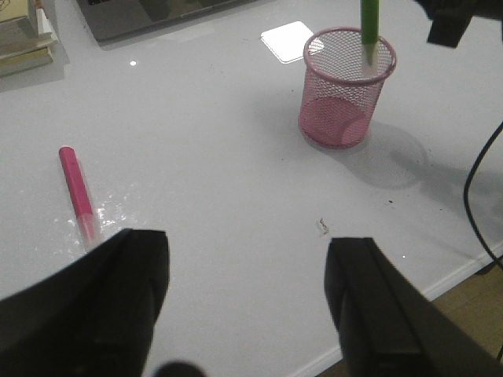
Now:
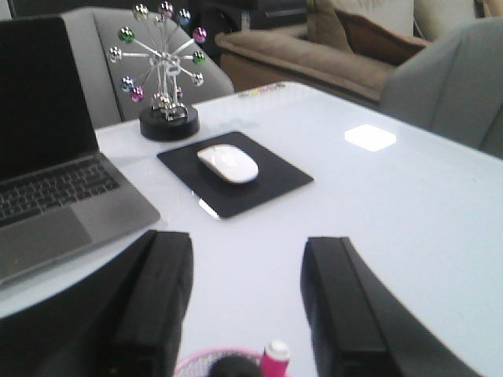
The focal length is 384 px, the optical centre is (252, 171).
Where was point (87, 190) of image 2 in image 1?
out of view
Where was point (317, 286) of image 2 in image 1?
on the gripper
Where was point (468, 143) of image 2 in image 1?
out of view
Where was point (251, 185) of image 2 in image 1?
out of view
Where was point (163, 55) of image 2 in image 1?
out of view
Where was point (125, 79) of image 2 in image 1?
out of view
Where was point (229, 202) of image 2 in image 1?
out of view
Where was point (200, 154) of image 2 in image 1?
out of view
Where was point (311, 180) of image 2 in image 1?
out of view
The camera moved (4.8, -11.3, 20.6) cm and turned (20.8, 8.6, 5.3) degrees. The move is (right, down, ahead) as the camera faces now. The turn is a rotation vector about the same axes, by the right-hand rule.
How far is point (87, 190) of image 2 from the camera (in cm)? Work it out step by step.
In image 1: out of view, so can't triangulate
Depth ≈ 52.3 cm
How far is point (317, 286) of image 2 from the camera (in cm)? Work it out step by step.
In image 1: it moves with the camera, so can't triangulate
Depth ≈ 9.6 cm
